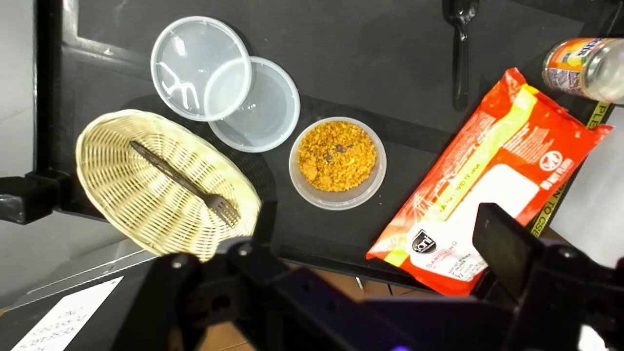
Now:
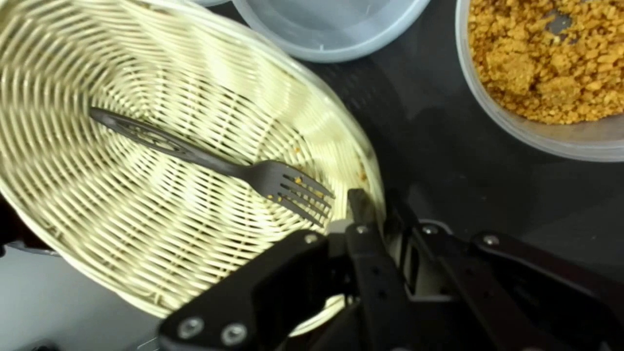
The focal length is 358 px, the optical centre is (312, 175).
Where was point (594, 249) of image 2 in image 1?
[338, 237]
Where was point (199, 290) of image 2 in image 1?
[170, 244]
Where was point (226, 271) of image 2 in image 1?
[183, 237]
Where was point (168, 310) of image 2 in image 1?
[157, 250]
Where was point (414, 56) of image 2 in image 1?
[279, 155]
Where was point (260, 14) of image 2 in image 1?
[220, 128]
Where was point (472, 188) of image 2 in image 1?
[296, 209]
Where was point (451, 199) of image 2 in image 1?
[288, 212]
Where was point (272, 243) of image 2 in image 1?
[205, 228]
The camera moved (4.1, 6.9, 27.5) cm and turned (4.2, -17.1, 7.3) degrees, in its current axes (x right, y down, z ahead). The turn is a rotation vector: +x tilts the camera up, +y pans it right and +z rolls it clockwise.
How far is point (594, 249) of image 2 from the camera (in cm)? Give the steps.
In image 1: (338, 237)
Lens distortion: small
With the camera's turn undone = (338, 237) rotated by (-4.2, 17.1, -7.3) degrees = (463, 259)
Parallax in x = 463 - 594 = -131 px
Pixels from centre = 463 - 312 = 151 px
Depth = (focal length * move right - pixels from centre * move ahead) / parallax = (358 * 4.1 - 151 * 27.5) / (-131) = (1467.8 - 4152.5) / (-131) = -2684.7 / (-131) = 20.5 cm
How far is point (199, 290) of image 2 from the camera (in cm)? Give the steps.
In image 1: (170, 244)
Lens distortion: small
With the camera's turn undone = (170, 244) rotated by (-4.2, 17.1, -7.3) degrees = (293, 276)
Parallax in x = 293 - 199 = 94 px
Pixels from centre = 293 - 312 = -19 px
Depth = (focal length * move right - pixels from centre * move ahead) / parallax = (358 * 4.1 - (-19) * 27.5) / 94 = (1467.8 - (-522.5)) / 94 = 1990.3 / 94 = 21.2 cm
